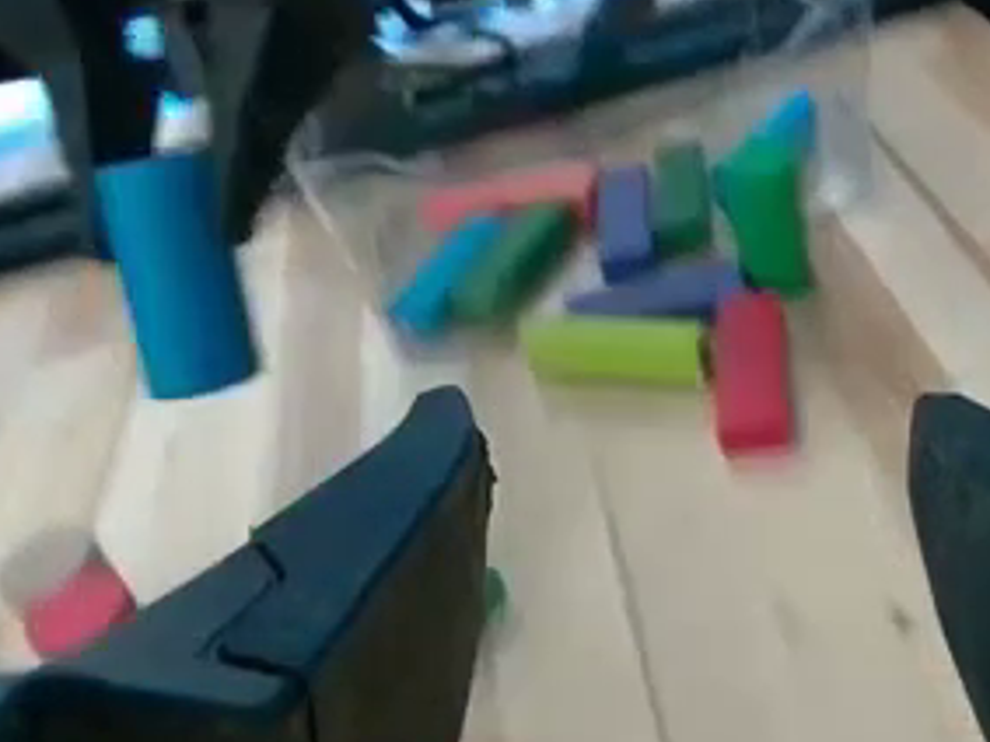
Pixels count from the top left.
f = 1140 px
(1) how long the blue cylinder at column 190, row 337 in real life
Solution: About 6.0 cm
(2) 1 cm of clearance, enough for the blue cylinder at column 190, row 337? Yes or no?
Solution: No
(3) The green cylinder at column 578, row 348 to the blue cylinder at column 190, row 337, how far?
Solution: About 18.4 cm
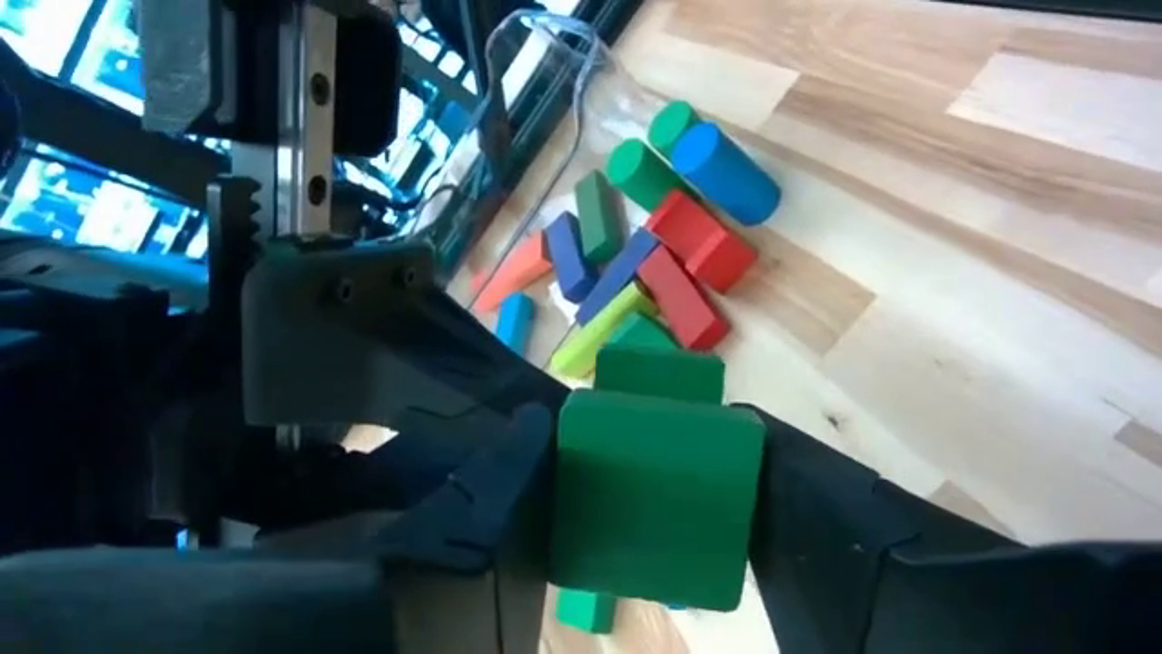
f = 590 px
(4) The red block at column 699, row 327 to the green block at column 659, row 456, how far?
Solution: About 23.5 cm
